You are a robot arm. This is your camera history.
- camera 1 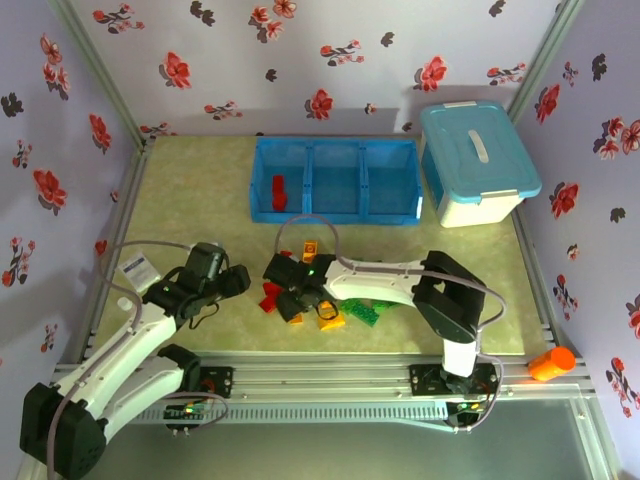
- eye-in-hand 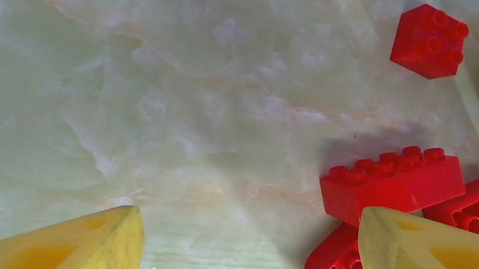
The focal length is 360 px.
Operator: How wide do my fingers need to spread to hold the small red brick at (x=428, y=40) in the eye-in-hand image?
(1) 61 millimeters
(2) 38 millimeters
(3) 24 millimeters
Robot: 2
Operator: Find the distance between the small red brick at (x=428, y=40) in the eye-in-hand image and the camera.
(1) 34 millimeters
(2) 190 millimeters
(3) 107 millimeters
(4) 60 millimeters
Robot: 2
